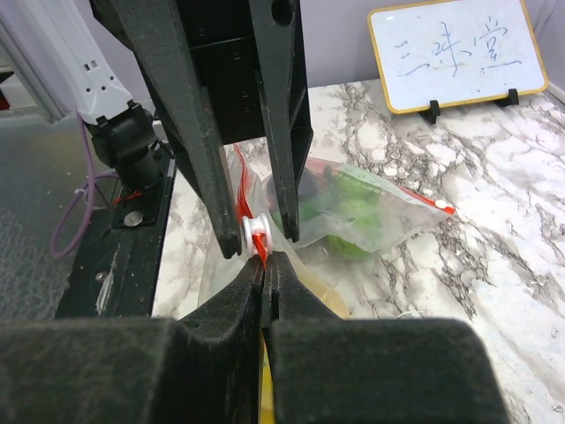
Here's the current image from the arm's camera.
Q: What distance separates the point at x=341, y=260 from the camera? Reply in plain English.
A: The point at x=341, y=260 lies at roughly 457 mm from the camera.
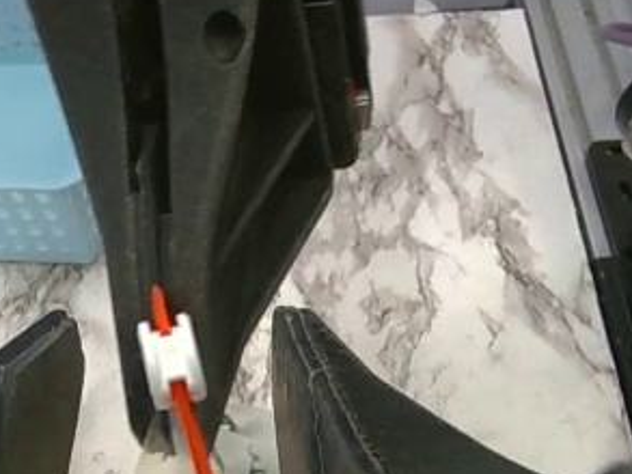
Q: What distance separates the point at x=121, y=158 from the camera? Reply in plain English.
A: The point at x=121, y=158 lies at roughly 155 mm from the camera.
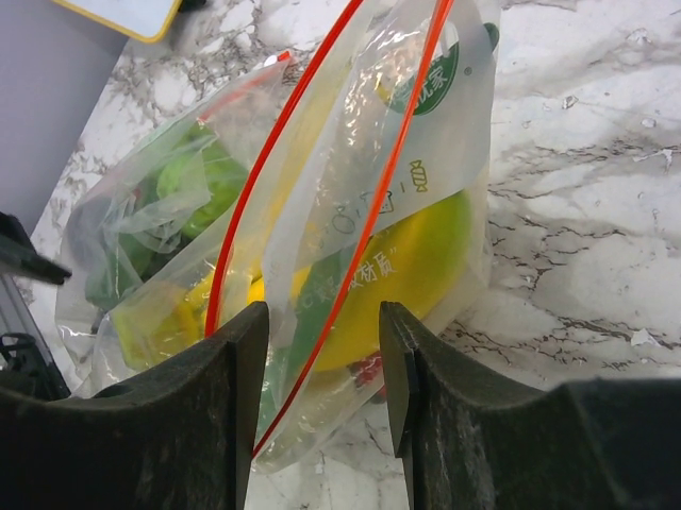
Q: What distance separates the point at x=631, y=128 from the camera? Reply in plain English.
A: The point at x=631, y=128 lies at roughly 214 mm from the camera.
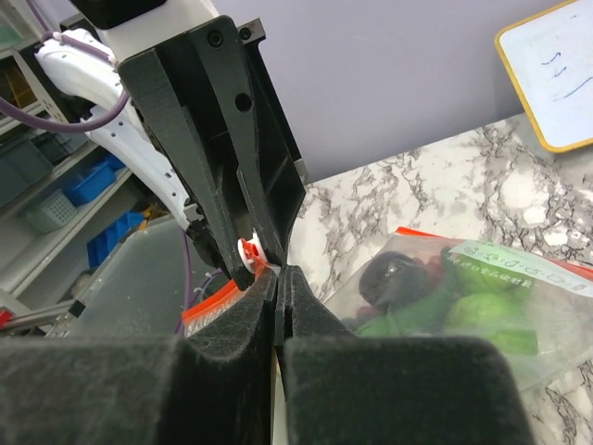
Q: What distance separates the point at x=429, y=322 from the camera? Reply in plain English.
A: The point at x=429, y=322 lies at roughly 300 mm from the camera.
